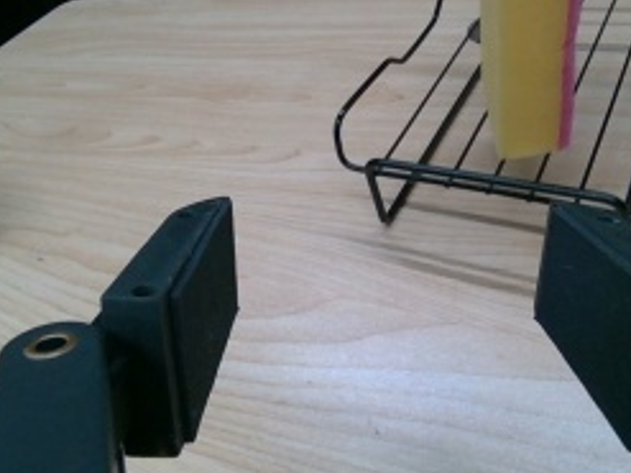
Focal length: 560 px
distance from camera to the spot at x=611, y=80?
0.309 metres
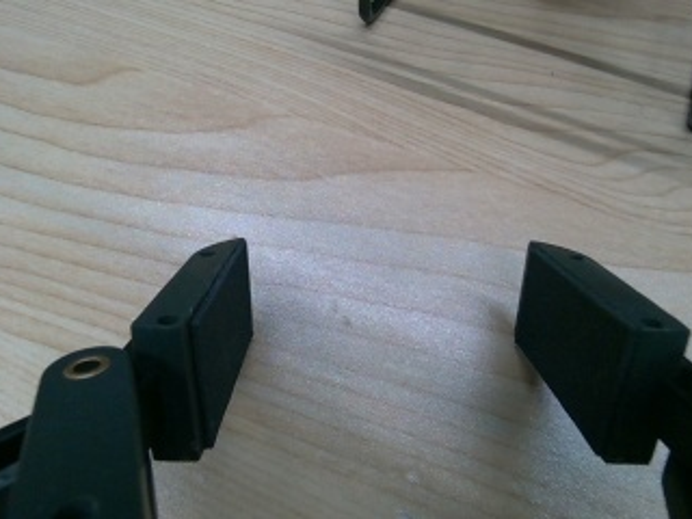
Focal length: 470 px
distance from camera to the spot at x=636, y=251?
0.117 metres
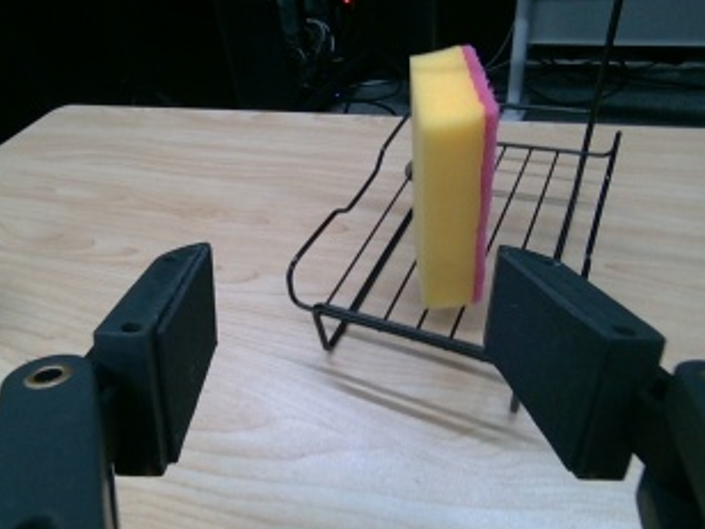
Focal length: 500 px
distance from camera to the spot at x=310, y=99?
1.767 metres
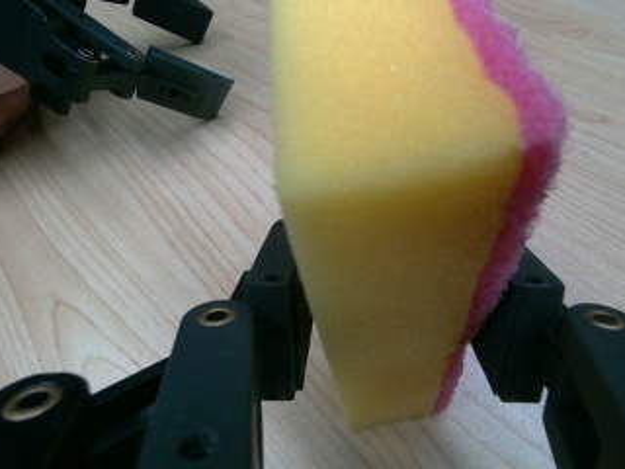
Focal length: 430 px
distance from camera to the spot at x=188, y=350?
0.065 metres
